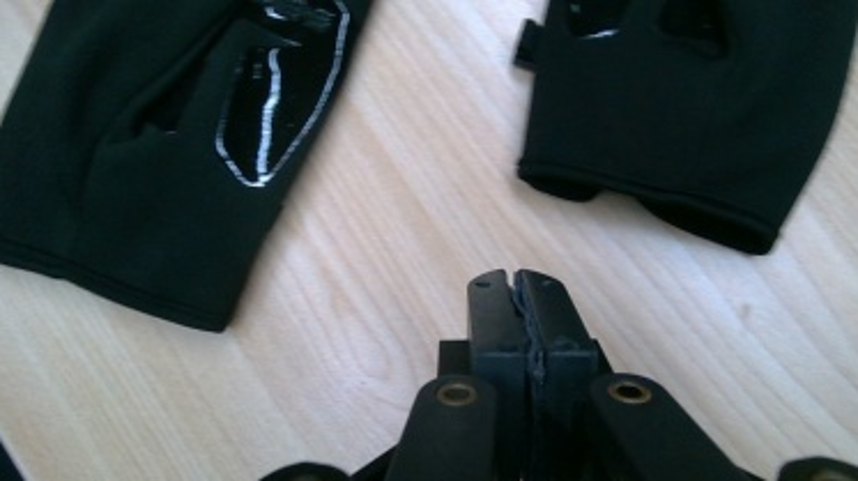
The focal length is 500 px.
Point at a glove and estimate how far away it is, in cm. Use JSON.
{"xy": [686, 86], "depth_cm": 14.9}
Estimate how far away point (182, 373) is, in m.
0.163
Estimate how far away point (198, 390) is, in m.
0.162
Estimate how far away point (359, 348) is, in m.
0.161
